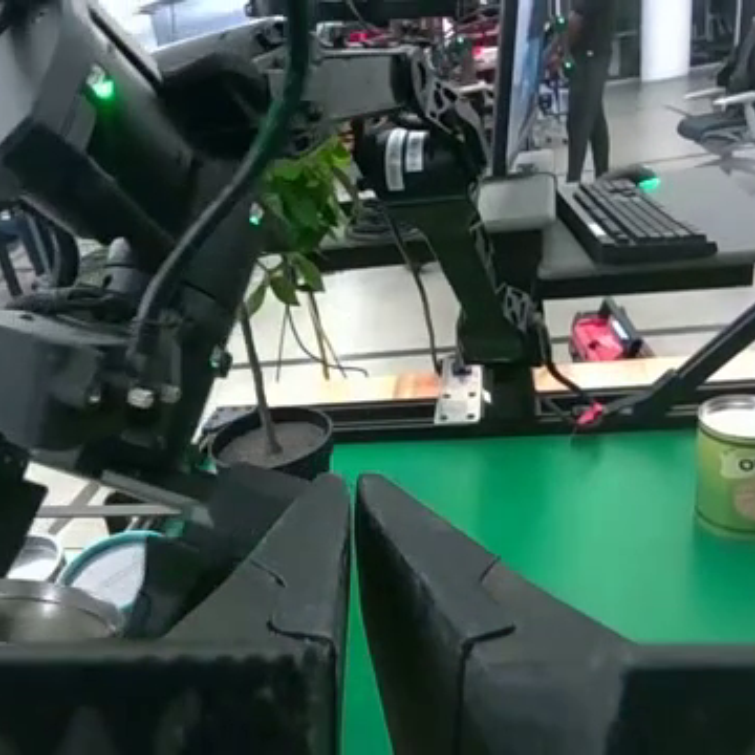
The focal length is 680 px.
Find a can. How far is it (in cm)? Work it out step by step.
Location: (747, 422)
Endpoints: (741, 534), (751, 398)
Apparent span = √((751 - 741)² + (534 - 398)²) = 136 px
Physical span ≈ 11.2 cm
Distance from the camera = focal length · physical span / apparent span = 680 · 11.2 / 136 = 56.0 cm
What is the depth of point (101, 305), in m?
0.244
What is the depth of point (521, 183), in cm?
125.3
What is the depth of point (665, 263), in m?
1.046
